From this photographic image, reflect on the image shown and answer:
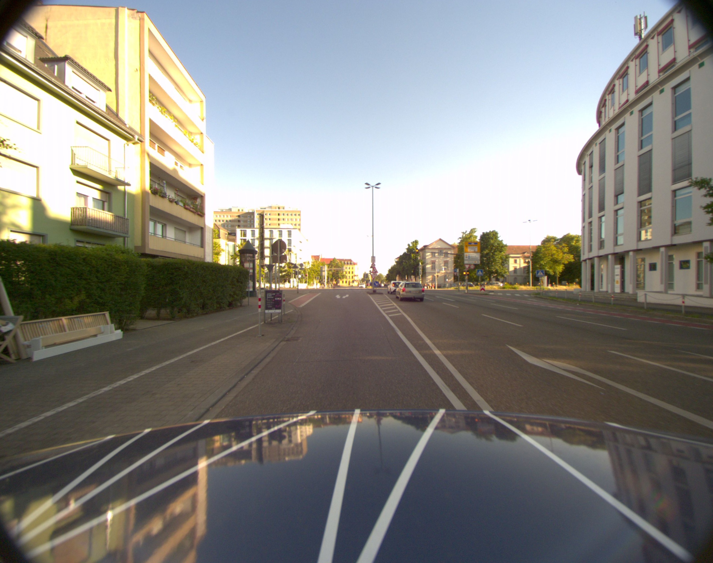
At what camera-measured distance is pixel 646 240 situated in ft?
63.5

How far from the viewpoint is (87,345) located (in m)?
6.09

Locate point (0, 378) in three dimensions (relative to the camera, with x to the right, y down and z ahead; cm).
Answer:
(-621, 163, 434)

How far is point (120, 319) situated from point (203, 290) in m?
3.74

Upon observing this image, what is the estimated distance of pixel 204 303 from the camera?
36.9ft

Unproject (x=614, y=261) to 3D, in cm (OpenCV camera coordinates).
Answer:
(2337, -209, 2276)

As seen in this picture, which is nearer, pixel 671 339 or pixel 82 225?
pixel 671 339

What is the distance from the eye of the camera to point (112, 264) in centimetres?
678

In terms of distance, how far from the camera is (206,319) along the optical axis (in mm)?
10993

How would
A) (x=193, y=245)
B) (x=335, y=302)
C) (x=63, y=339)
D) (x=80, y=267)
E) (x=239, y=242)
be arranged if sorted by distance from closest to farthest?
(x=63, y=339)
(x=80, y=267)
(x=335, y=302)
(x=193, y=245)
(x=239, y=242)

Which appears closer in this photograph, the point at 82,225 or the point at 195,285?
the point at 195,285

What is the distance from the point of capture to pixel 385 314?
1170cm

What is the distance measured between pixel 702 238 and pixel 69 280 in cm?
3042

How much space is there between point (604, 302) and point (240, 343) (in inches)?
931

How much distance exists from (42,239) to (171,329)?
9.08 m

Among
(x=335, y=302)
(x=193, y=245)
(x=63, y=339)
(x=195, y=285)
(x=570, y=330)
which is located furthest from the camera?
(x=193, y=245)

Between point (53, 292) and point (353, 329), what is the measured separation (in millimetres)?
7302

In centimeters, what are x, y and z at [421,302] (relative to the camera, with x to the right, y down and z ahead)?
(450, 126, 1764)

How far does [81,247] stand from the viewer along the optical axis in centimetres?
1286

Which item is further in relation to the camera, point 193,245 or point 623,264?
point 623,264

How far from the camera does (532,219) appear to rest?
5173 cm

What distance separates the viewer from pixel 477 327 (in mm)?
8358

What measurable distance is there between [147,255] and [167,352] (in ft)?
45.9
